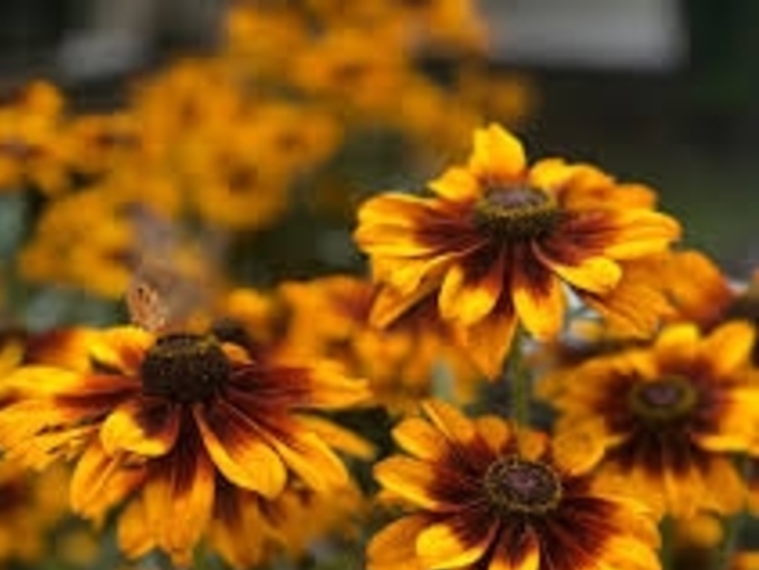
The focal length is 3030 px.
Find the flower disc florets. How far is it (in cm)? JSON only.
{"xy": [186, 369], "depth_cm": 67.9}
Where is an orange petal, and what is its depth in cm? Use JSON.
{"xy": [240, 449], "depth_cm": 66.2}
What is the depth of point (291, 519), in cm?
72.7
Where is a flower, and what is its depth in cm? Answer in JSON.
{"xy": [172, 429], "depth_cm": 66.7}
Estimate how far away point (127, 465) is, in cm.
66.7
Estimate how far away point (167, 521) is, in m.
0.654
